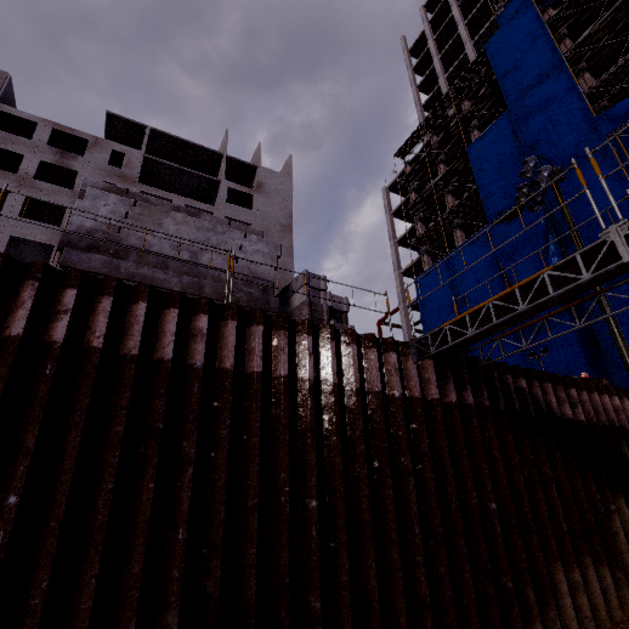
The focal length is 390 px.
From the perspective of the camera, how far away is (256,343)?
6.75 meters

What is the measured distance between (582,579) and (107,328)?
34.2 ft

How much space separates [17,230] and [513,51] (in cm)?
4008

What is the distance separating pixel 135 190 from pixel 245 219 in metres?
10.6

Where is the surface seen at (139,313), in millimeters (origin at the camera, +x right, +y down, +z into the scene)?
(-2769, -3, 5946)

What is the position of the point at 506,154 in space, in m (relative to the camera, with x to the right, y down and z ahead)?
(13.94, -11.59, 29.78)

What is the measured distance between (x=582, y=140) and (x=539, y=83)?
6.64 meters

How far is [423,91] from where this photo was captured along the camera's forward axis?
177 ft

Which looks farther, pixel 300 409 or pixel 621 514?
pixel 621 514

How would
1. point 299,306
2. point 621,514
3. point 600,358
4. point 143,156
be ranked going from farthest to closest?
point 143,156 > point 600,358 > point 621,514 > point 299,306

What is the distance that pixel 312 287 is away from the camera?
865cm

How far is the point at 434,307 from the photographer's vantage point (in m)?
33.0

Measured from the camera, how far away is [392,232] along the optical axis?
43.9 m

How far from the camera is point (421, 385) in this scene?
27.6 feet

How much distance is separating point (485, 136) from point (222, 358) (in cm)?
3313

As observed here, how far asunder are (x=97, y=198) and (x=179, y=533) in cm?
610

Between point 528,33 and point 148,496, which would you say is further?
point 528,33

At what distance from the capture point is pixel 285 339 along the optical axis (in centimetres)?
707

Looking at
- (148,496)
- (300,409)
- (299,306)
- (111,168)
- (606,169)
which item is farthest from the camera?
(111,168)

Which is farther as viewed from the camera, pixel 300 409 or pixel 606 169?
pixel 606 169

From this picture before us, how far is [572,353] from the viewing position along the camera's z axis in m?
22.6

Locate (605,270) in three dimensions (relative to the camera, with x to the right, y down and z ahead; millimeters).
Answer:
(3869, -580, 5486)

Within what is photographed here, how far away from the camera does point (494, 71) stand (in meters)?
32.7
